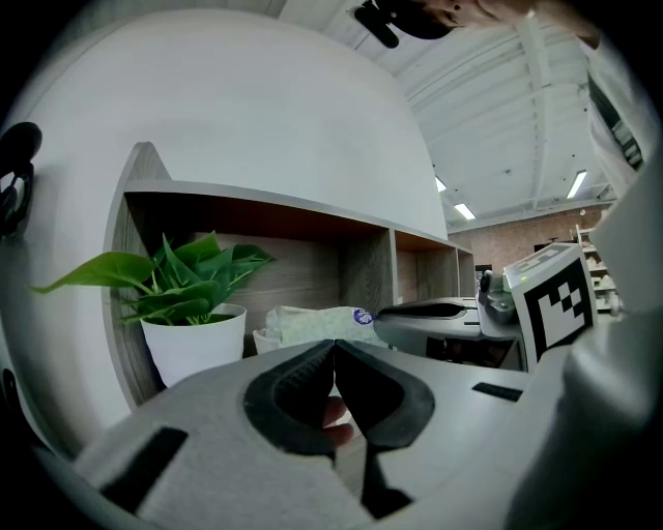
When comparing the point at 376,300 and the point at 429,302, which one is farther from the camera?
the point at 376,300

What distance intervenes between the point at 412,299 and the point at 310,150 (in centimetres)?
49.6

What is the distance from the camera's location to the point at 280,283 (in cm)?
25.8

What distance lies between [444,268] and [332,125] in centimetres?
50.9

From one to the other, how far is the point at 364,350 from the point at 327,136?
451 millimetres

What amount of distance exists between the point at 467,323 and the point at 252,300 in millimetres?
272

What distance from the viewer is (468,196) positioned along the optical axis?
2567 mm

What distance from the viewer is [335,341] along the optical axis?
106 mm

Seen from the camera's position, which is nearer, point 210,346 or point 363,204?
point 210,346

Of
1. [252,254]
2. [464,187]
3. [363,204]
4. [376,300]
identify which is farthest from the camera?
[464,187]

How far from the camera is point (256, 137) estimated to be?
0.241m

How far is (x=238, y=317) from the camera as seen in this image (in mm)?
127

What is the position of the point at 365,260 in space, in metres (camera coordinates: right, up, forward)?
(0.055, 0.006, 0.254)

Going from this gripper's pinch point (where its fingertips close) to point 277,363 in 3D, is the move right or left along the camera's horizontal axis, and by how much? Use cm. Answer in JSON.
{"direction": "left", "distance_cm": 3.6}

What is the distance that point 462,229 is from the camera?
3.613 metres

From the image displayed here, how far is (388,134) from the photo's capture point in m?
0.490

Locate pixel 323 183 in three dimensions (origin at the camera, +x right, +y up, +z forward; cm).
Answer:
(-1.8, 17.3, 31.3)

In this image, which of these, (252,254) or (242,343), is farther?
(252,254)

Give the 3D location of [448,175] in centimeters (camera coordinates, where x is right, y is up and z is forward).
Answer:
(201.5, 154.7, 213.1)

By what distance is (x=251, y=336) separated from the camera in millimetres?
224

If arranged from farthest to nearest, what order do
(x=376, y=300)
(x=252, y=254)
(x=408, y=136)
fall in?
(x=408, y=136) > (x=376, y=300) > (x=252, y=254)

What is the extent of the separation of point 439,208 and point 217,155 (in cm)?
85.6

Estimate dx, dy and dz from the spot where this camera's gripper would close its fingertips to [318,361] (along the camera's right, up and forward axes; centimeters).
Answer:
(-1.6, -0.4, -2.6)

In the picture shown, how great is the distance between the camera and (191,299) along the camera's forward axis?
8.3 centimetres

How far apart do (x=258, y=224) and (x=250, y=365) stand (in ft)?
0.540

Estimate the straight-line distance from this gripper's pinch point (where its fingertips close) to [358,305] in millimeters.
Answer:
162

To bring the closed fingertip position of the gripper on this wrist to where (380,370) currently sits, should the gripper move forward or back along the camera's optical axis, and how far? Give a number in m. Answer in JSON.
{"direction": "back", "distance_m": 0.045}
